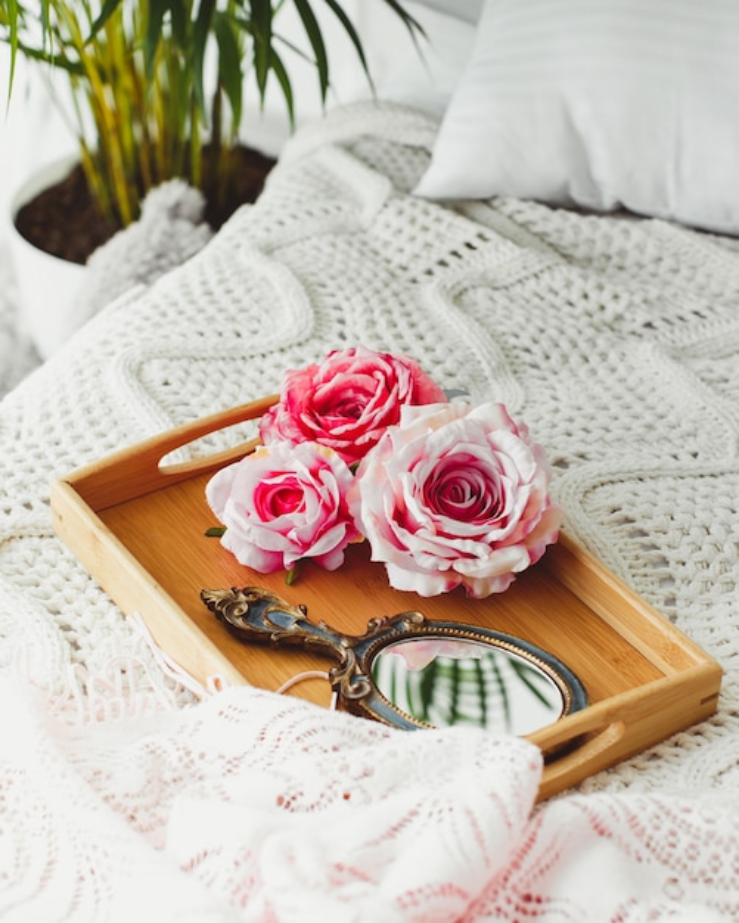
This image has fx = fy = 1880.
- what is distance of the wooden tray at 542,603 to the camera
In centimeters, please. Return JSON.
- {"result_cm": 113.9}
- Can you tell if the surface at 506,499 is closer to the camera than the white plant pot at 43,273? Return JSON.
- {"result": true}
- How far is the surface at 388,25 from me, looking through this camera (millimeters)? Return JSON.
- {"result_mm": 2155}
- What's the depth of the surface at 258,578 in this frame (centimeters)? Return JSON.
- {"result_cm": 115.3}
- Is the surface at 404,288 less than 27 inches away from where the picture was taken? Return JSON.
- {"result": false}
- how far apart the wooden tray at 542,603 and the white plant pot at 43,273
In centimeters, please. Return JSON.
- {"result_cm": 86.9}
